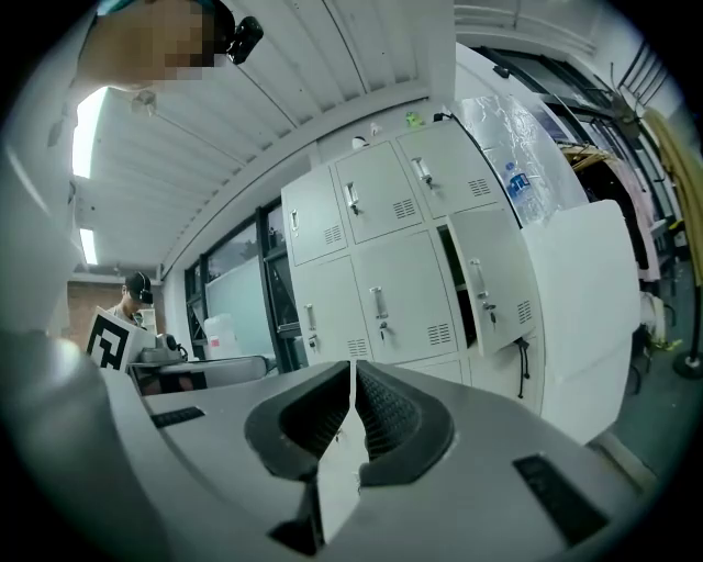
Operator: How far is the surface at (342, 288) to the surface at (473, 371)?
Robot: 54.9 centimeters
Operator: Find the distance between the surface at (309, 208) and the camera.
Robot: 70.2 centimeters
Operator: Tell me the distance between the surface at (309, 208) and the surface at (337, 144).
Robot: 100.5 centimeters
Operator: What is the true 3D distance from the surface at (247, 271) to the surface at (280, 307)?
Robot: 70.3 centimeters
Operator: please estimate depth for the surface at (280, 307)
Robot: 171.5 centimeters
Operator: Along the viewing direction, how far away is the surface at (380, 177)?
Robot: 59.2 centimeters
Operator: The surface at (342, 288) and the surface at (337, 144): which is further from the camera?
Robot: the surface at (337, 144)
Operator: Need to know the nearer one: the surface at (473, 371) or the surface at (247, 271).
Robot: the surface at (473, 371)
